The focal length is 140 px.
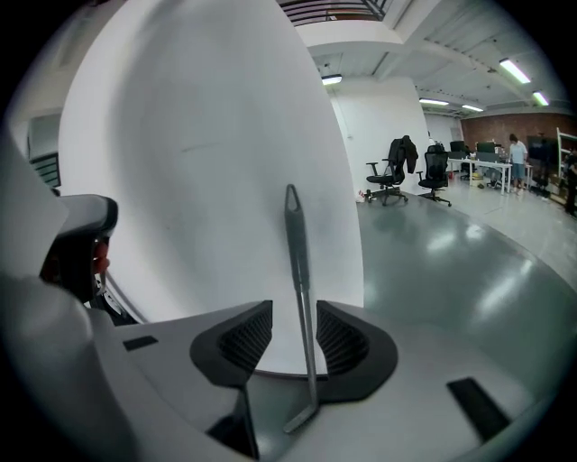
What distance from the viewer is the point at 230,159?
135 millimetres

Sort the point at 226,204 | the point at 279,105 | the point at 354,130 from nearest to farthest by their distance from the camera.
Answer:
the point at 279,105, the point at 226,204, the point at 354,130

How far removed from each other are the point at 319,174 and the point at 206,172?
5.28 inches

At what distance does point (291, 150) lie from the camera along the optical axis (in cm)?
13.0

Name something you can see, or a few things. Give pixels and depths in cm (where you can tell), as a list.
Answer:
- broom (297, 272)
- white wall (199, 163): 13.8 cm

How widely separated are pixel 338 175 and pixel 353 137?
3.07m

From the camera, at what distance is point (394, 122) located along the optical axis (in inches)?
78.31

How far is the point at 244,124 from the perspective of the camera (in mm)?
122

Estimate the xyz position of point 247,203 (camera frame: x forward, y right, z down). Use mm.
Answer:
(152, -50, -33)

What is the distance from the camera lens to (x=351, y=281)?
0.585 ft

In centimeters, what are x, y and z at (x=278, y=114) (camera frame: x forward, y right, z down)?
(11.5, -1.3, -12.3)

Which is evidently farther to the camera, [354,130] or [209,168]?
[354,130]

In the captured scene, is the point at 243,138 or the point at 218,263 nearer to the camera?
the point at 243,138

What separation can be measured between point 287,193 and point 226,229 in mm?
90

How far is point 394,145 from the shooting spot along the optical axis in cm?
201.4

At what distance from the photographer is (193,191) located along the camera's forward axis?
5.91 inches

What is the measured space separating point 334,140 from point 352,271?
6.39 inches

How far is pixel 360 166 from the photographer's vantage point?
8.094 ft
